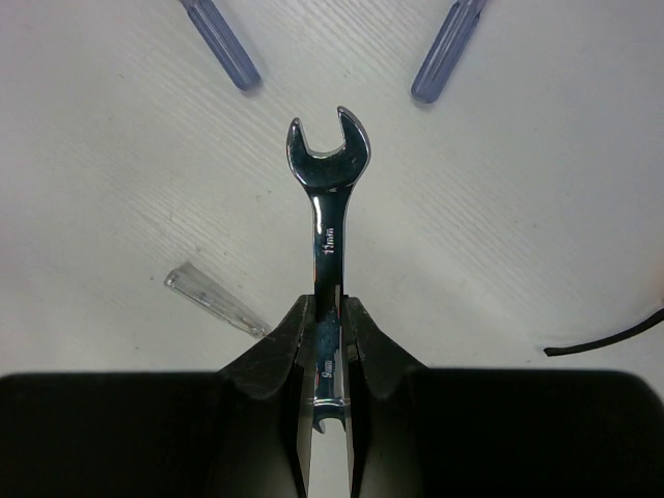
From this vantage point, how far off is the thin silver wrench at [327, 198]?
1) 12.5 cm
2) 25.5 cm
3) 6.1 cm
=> 1
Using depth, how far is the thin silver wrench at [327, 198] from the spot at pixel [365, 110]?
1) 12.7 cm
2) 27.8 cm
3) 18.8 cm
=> 1
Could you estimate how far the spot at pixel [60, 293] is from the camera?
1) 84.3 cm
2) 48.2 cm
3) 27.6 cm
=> 3
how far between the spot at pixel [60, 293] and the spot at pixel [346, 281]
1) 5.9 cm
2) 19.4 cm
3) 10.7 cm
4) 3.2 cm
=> 2
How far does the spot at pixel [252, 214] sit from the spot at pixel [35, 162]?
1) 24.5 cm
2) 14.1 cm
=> 2
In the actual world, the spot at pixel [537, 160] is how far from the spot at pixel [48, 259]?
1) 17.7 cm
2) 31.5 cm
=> 2
